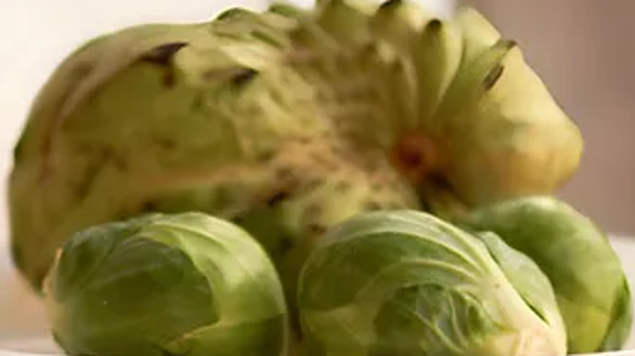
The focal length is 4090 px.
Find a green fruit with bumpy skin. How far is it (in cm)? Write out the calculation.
Position in the image: (281, 125)
Endpoints: (13, 158), (554, 102)
Apparent size = sqrt((554 - 13)**2 + (158 - 102)**2) = 544 px
Actual size ~ 12.8 cm
Depth = focal length * actual size / apparent size = 4090 * 12.8 / 544 = 96.2 cm
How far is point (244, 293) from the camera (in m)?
0.912
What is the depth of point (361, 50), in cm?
96.9
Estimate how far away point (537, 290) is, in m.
0.920
